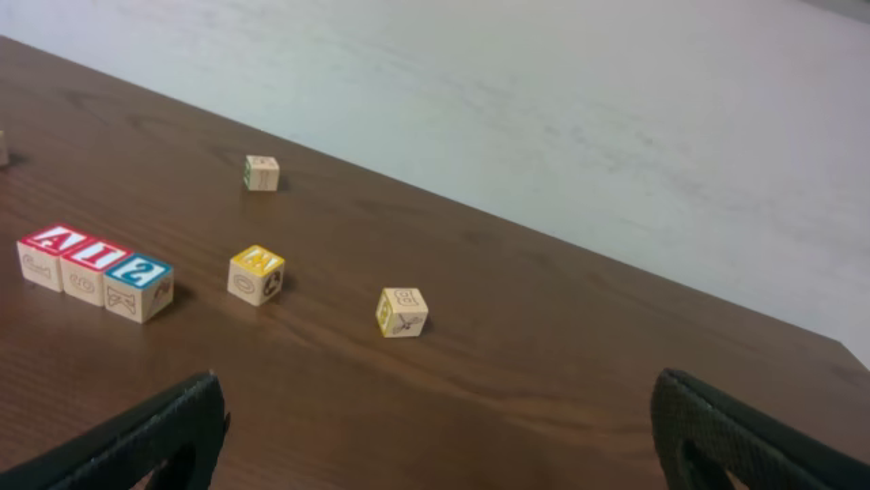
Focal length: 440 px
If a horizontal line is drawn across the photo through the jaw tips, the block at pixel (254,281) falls above it.
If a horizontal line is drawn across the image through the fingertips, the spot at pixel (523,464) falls below it.
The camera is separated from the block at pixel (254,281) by 331 mm.
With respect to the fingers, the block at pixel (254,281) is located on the left.
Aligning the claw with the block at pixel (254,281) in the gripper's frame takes 134 mm left and 92 mm down.
